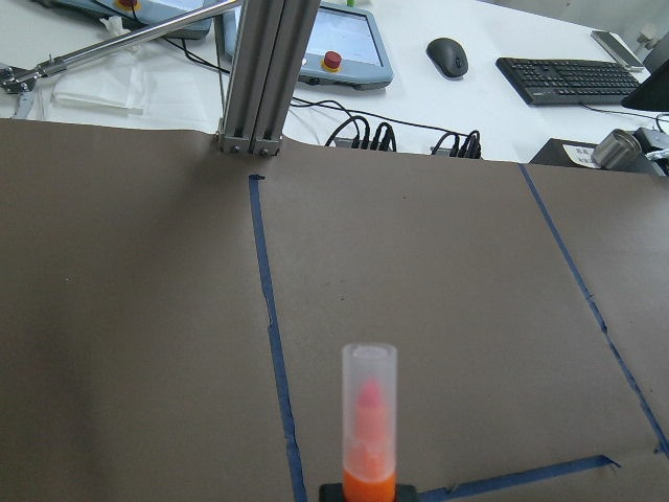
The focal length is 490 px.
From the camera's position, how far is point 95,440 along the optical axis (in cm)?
34.8

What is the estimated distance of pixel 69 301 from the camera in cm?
39.8

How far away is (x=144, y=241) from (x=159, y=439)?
0.18 m

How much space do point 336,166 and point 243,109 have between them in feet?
0.45

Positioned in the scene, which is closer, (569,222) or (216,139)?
(216,139)

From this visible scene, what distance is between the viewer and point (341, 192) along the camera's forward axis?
0.56m

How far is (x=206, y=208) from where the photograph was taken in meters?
0.49

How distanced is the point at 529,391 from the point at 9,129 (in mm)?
577

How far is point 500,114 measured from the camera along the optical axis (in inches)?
38.14

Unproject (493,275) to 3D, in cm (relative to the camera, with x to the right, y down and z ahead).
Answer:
(18.5, 2.5, 56.7)

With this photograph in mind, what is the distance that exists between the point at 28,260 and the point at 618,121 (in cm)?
118.9

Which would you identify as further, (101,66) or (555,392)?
(101,66)

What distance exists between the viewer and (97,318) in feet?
1.31

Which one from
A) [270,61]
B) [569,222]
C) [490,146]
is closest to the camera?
[270,61]

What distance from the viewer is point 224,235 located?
1.579 feet

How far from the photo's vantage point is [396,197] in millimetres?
591

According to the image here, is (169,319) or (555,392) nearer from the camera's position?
(169,319)

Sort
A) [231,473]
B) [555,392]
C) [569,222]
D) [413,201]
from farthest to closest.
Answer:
[569,222]
[413,201]
[555,392]
[231,473]

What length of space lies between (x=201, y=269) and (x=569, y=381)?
1.298 feet

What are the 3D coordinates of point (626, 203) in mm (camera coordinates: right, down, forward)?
(446, -77, 742)

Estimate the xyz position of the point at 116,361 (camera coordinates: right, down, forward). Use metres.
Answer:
(-0.173, 0.085, 0.384)

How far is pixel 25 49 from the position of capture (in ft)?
2.22

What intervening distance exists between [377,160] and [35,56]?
503 millimetres
